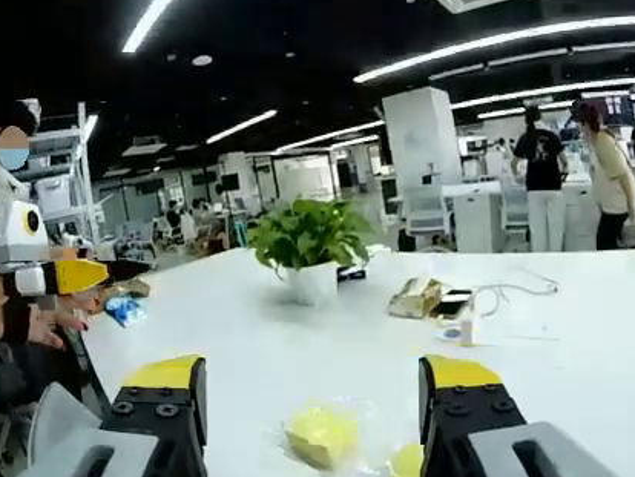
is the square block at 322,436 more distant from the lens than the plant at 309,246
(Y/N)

N

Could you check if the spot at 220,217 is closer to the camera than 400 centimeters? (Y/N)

N

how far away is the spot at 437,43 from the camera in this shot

around 337.2 centimeters

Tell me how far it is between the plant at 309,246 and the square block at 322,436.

around 53.7 centimeters

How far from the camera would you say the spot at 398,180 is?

around 561.0 centimeters

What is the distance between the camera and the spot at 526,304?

around 66.9 centimeters

